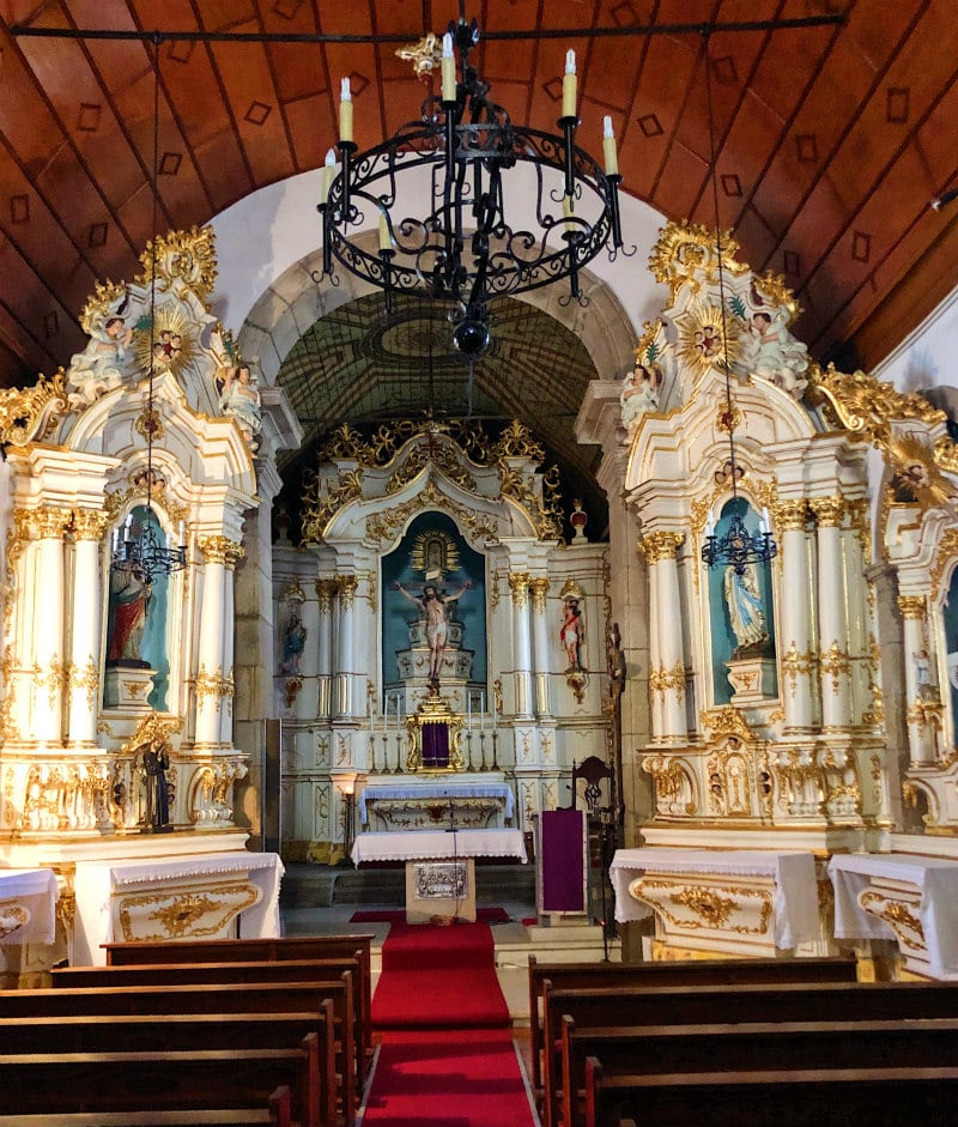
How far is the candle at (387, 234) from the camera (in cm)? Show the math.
Edge pixels: (383, 211), (384, 251)
Real size ≈ 18.9 cm
Size in pixels = √((384 − 383)² + (251 − 211)²) = 40 px
Focal length ≈ 1160 px
Depth = focal length × real size / size in pixels = 1160 × 18.9 / 40 = 548.1 cm
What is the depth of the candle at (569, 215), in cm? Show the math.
Edge pixels: (567, 194), (569, 231)
Real size ≈ 17.5 cm
Size in pixels = √((569 − 567)² + (231 − 194)²) = 37 px
Depth = focal length × real size / size in pixels = 1160 × 17.5 / 37 = 548.6 cm
